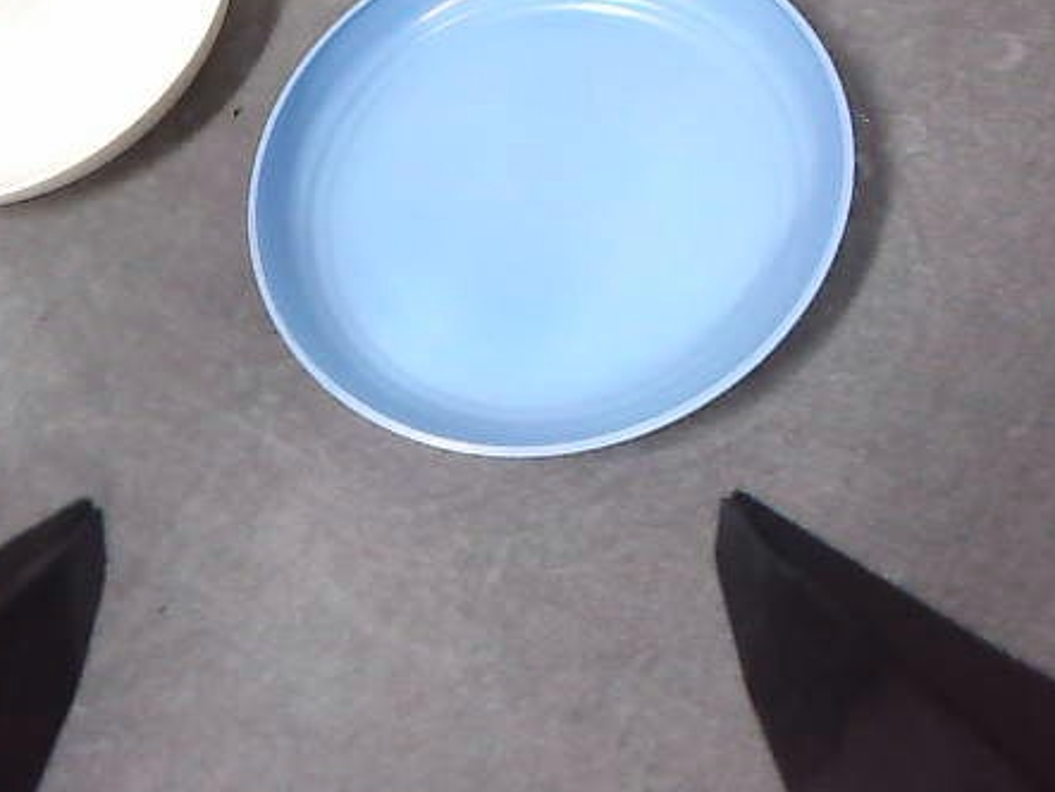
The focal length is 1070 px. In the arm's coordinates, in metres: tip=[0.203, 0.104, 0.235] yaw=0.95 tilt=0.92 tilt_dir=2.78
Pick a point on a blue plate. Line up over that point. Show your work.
Blue plate: pixel (557, 182)
Going straight down, the gripper lands at: (648, 736)
Gap right in the picture: about -0.012 m
Gap up in the picture: about 0.176 m
Picture right, in the arm's axes = (cos(yaw), sin(yaw)) = (cos(0.95), sin(0.95)) = (0.582, 0.813)
Picture up, in the arm's axes = (-sin(yaw), cos(yaw)) = (-0.813, 0.582)
Move = gap right * picture right + gap up * picture up = -0.012 * (0.582, 0.813) + 0.176 * (-0.813, 0.582) = (-0.150, 0.093) m
New position = tip + move = (0.203, 0.104) + (-0.150, 0.093) = (0.053, 0.197) m
Length of the move = sqrt((-0.150)^2 + 0.093^2) = 0.176 m
Lined up before moving (within 0.02 m)? 0.176 >= 0.02, so no
